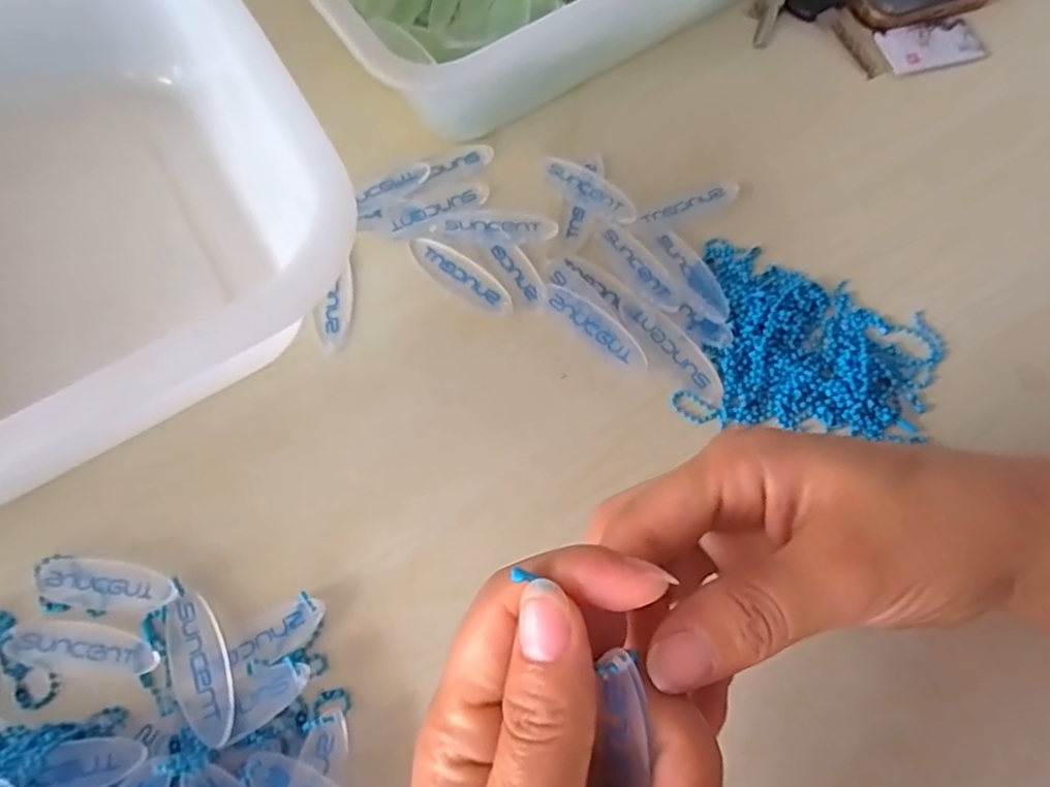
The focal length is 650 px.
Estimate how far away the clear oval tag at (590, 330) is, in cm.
27.6
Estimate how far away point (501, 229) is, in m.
0.296
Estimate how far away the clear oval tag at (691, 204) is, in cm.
30.0
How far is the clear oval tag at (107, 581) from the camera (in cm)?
23.9
